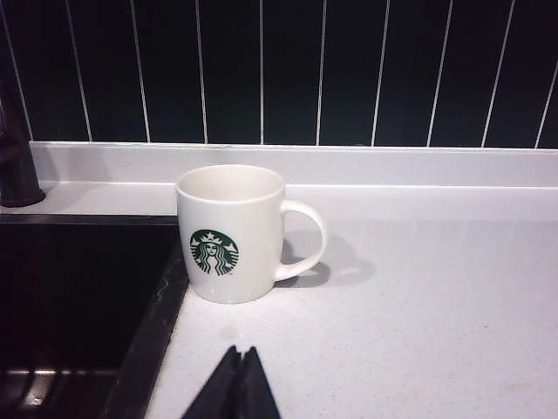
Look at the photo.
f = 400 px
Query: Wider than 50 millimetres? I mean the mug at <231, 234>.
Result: yes
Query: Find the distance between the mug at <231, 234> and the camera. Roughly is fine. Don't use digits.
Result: two hundred eighty-eight millimetres
